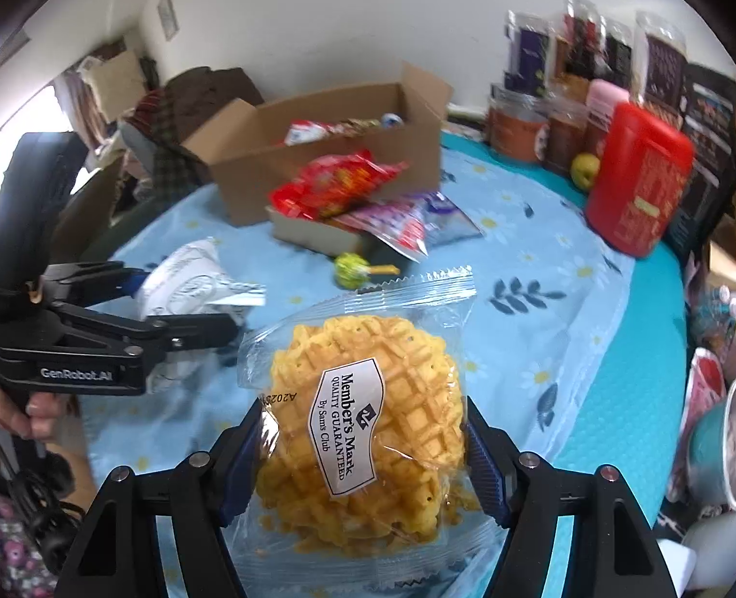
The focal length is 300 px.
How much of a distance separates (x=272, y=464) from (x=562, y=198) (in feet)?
1.242

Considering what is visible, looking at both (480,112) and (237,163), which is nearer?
(237,163)

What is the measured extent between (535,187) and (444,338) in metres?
0.298

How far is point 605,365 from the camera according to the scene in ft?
0.509

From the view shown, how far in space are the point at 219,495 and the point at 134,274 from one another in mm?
170

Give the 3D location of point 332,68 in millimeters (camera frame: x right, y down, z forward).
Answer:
(-101, -675, 674)

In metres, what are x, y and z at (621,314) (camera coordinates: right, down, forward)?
(0.201, 0.008, 0.174)

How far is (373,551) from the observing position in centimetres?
7.1

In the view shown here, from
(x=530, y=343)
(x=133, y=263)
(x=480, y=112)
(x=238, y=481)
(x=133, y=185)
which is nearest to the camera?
(x=238, y=481)

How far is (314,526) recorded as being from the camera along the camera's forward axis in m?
0.073

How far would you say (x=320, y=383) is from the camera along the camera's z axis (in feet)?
0.293

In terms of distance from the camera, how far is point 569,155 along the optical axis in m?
0.318

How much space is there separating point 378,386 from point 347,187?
15.5 centimetres

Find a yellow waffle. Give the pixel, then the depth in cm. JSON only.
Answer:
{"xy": [367, 424], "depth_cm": 8.2}

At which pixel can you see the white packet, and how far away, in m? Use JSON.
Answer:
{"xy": [192, 279], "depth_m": 0.139}

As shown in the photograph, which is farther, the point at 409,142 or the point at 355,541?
the point at 409,142

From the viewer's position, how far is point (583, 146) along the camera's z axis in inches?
11.79

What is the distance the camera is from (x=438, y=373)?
9.7 cm

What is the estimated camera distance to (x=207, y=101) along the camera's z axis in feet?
2.133
